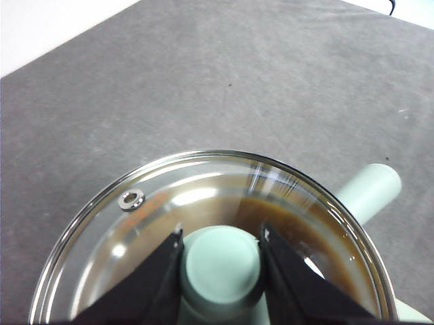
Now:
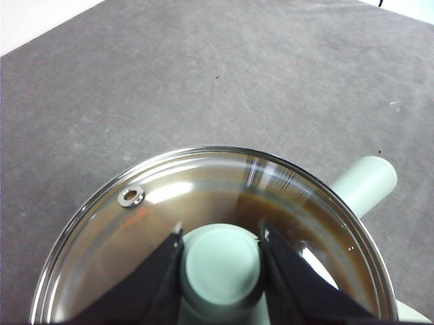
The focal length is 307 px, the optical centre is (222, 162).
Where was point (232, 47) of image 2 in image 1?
[244, 56]
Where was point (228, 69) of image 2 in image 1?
[241, 77]
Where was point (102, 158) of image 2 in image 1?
[120, 162]
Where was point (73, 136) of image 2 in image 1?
[94, 140]
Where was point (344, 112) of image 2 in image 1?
[353, 120]
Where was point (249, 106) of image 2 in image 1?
[261, 113]
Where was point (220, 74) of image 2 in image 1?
[232, 81]
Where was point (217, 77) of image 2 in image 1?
[230, 85]
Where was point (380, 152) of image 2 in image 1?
[387, 158]
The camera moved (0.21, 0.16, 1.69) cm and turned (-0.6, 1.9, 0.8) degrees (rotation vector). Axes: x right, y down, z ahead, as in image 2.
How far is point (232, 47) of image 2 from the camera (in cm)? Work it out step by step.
Same point in image 1: (244, 56)
Lens distortion: small
With the camera's turn undone = (244, 56) rotated by (0.6, -1.9, -0.8) degrees = (232, 52)
Disparity in y = 52 - 47 = 5 px, too small to triangulate
Depth ~ 50.5 cm
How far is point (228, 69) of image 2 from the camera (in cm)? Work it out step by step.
Same point in image 1: (241, 77)
Lens distortion: small
With the camera's turn undone = (241, 77) rotated by (0.6, -1.9, -0.8) degrees = (230, 73)
Disparity in y = 73 - 69 = 4 px, too small to triangulate
Depth ~ 47.1 cm
